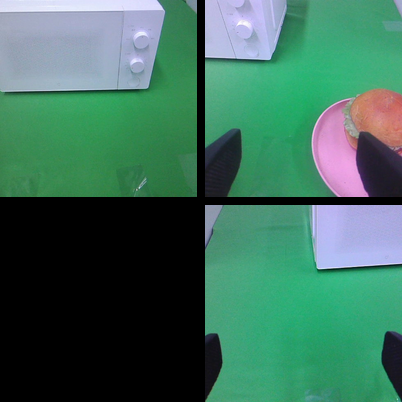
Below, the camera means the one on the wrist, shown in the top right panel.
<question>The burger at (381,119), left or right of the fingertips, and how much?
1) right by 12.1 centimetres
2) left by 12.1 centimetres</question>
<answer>1</answer>
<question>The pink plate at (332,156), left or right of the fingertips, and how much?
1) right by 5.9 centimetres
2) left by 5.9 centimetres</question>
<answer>1</answer>
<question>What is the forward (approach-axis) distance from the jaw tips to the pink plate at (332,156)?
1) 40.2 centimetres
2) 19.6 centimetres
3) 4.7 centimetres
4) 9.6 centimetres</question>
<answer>2</answer>
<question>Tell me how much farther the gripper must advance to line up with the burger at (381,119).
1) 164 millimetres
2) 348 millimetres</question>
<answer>1</answer>
